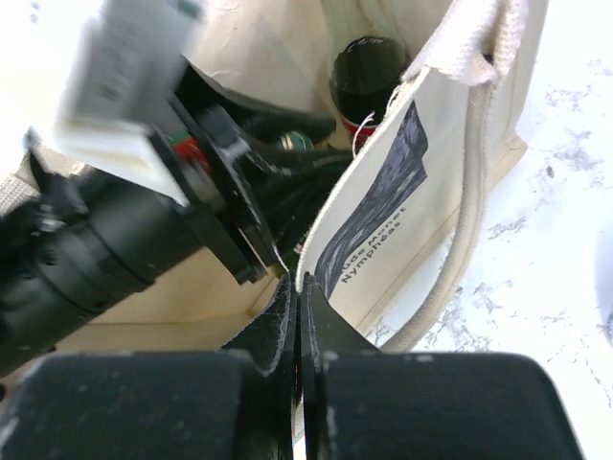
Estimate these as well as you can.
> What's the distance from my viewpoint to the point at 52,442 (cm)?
Roughly 2.9 cm
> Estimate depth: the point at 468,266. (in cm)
Roughly 37.4 cm
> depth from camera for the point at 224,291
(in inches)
Roughly 15.2 in
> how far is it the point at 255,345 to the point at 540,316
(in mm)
Roughly 353 mm
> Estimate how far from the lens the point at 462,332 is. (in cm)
Roughly 36.2 cm
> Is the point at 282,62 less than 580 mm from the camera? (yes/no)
Yes
